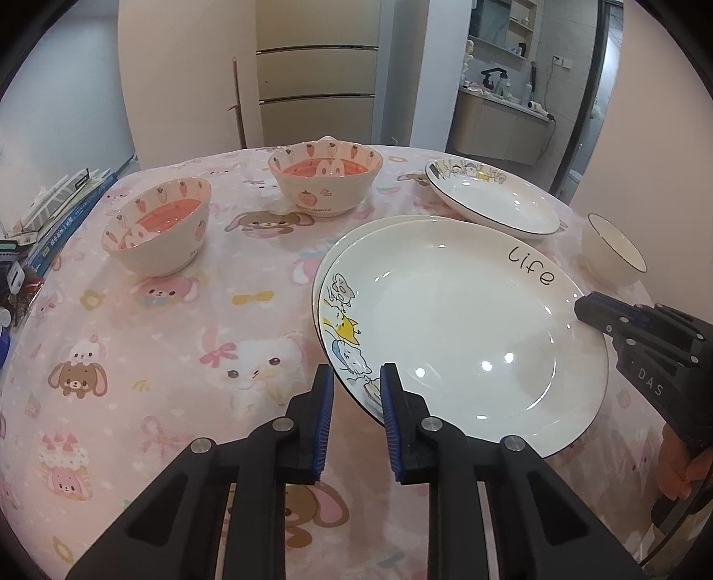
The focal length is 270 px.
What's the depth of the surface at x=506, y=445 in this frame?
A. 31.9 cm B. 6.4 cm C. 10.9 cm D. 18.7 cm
B. 6.4 cm
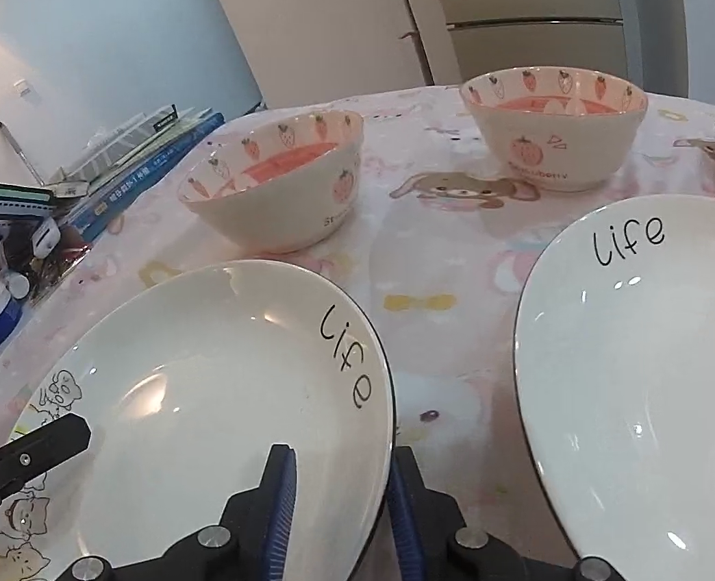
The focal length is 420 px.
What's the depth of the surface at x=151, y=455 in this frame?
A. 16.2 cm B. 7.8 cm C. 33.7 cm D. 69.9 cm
A. 16.2 cm
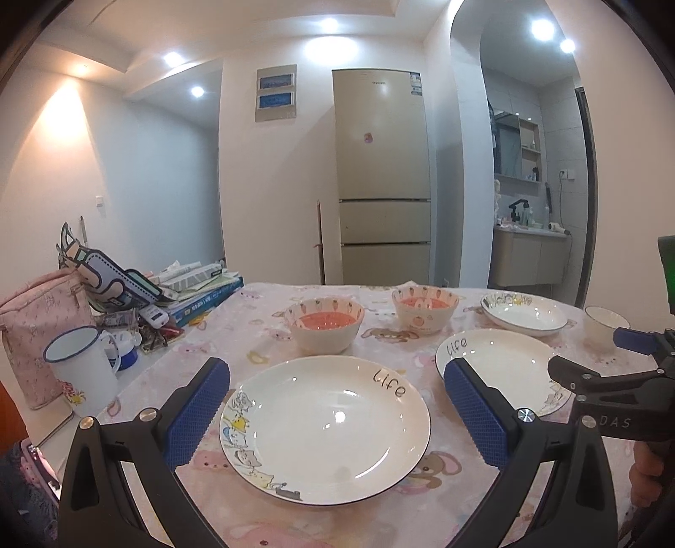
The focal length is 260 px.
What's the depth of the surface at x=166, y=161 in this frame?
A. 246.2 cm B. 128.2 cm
A. 246.2 cm
